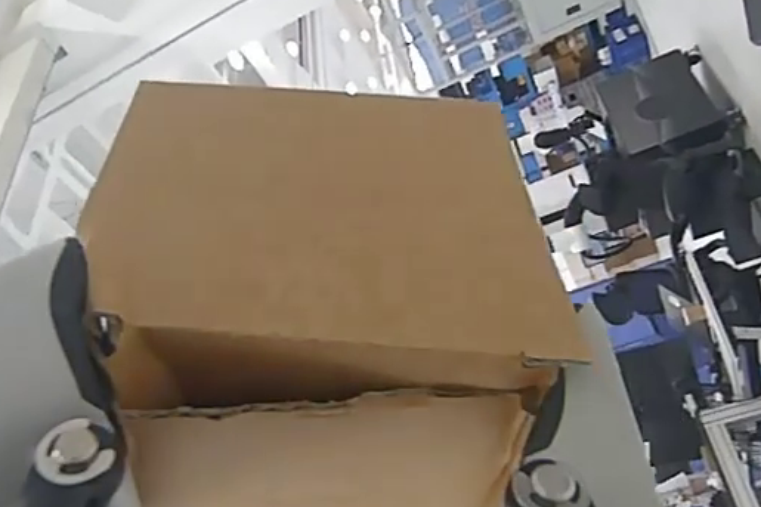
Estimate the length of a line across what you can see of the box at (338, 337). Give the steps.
Actual size ≈ 7.0 cm
Endpoints: (119, 335), (584, 340)
Apparent size = √((584 - 119)² + (340 - 335)²) = 465 px
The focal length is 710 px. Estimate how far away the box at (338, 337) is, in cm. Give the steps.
Distance = focal length × actual size / apparent size = 710 × 7.0 / 465 = 10.7 cm
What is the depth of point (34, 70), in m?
7.30
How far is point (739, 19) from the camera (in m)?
3.58
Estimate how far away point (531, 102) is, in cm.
709.9
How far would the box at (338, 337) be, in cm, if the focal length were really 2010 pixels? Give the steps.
Distance = focal length × actual size / apparent size = 2010 × 7.0 / 465 = 30.3 cm
